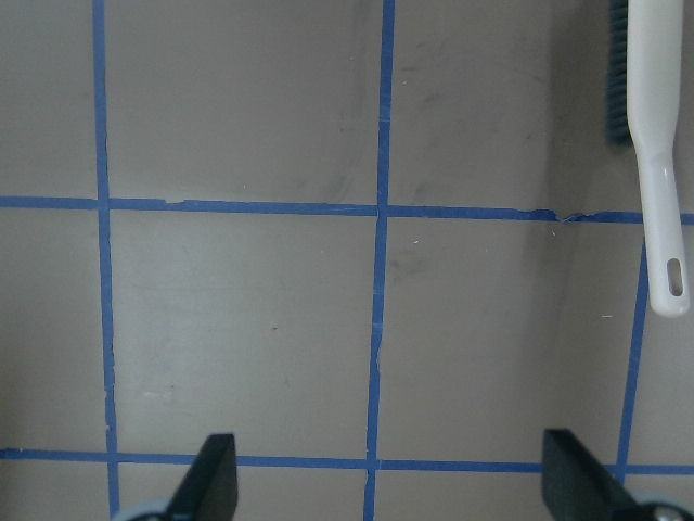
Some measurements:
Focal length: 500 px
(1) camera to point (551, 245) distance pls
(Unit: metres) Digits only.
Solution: 0.446
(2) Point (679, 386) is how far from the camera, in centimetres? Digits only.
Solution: 46.4
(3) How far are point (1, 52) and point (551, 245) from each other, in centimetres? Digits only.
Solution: 50.0
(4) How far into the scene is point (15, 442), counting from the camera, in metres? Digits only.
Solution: 0.474
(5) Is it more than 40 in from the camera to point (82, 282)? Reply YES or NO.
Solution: NO
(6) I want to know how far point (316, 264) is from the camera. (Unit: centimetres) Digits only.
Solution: 44.8
